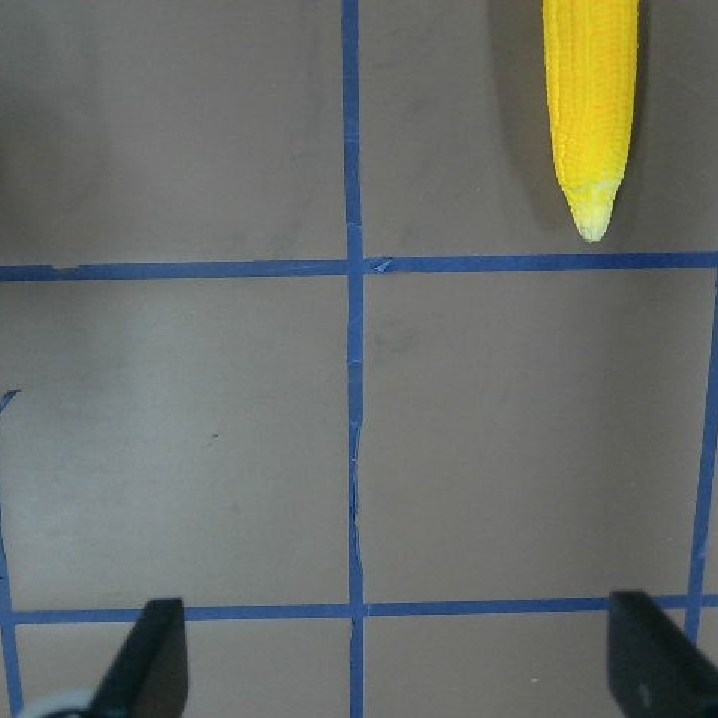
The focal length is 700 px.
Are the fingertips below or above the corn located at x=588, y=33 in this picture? In the picture, the fingertips are below the corn located at x=588, y=33.
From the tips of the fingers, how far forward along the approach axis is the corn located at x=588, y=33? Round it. Looks like 24 cm.
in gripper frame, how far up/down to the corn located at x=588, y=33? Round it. The gripper should go 21 cm up.
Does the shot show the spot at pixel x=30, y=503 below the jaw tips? No.
